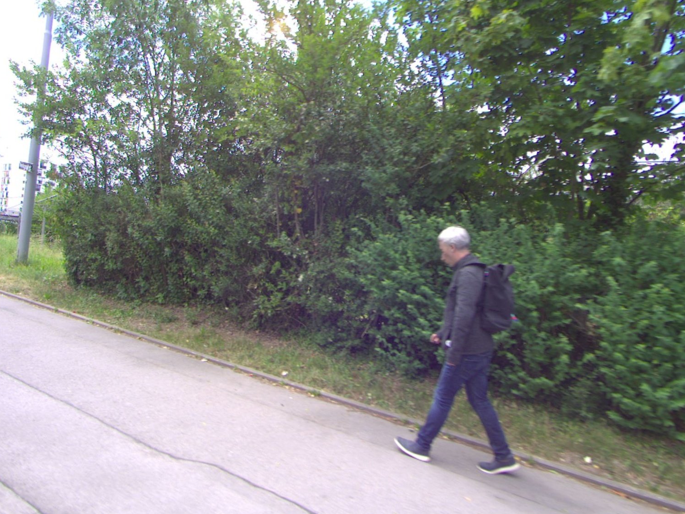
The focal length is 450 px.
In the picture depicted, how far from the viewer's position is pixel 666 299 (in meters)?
4.24

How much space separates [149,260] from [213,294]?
1320 millimetres

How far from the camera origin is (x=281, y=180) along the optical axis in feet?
20.9

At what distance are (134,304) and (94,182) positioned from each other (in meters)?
2.61

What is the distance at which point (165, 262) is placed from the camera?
797 centimetres

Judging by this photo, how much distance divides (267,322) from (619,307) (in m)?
4.79

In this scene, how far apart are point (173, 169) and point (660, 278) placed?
762 cm

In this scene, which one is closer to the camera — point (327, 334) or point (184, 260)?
point (327, 334)

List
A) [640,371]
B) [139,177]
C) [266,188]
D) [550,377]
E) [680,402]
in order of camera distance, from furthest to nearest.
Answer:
[139,177] → [266,188] → [550,377] → [640,371] → [680,402]

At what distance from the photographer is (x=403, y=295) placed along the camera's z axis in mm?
5082

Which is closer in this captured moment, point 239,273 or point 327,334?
point 327,334

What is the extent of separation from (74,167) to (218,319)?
189 inches

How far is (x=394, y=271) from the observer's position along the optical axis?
17.7 feet

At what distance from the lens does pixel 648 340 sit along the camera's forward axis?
4.47m

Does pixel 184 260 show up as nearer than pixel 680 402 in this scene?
No

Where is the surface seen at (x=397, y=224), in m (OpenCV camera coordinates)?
(0.72, -0.41, 5.99)

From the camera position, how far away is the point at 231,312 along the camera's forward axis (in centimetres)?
723

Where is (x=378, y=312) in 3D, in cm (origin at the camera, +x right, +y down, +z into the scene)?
(45, 69, 580)

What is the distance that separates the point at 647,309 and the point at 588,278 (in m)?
0.59

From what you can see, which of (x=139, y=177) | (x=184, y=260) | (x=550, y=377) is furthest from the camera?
(x=139, y=177)

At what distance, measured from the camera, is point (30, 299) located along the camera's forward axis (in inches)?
316

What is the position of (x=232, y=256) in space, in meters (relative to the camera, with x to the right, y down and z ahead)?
(-1.64, -0.01, 6.64)

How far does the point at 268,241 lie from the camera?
24.3 feet
